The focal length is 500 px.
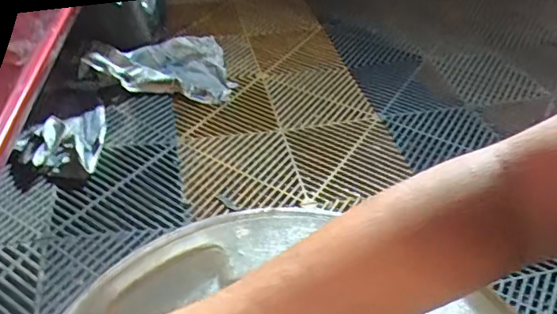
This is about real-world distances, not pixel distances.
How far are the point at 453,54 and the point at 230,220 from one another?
87.7cm

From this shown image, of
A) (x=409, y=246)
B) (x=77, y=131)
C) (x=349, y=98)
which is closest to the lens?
(x=409, y=246)

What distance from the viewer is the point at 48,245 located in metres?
0.689

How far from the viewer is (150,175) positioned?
0.806m

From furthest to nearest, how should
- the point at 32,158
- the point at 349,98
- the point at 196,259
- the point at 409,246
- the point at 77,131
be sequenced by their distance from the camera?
the point at 349,98 → the point at 77,131 → the point at 32,158 → the point at 196,259 → the point at 409,246

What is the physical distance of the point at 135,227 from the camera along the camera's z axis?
28.69 inches

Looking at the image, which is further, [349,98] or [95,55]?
[349,98]

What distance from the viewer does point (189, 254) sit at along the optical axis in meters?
0.365

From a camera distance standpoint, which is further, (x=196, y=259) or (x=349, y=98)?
(x=349, y=98)

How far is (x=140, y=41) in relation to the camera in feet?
3.295

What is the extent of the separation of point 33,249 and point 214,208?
25.8cm

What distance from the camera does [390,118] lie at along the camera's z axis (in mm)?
939

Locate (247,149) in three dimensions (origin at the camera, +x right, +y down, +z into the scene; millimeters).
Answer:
(-55, -13, 872)

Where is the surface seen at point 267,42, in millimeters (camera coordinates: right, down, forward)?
(-26, -255, 1116)

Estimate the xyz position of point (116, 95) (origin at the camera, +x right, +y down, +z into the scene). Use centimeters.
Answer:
(-29.7, -11.2, 91.1)

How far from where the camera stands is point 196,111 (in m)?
0.944

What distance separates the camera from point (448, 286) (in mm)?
287

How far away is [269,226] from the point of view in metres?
0.379

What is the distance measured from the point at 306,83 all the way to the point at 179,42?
10.67 inches

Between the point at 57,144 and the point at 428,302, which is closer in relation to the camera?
the point at 428,302

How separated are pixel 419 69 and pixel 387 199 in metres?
0.816

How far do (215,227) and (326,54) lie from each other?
2.331 ft

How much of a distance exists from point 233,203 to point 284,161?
5.05 inches
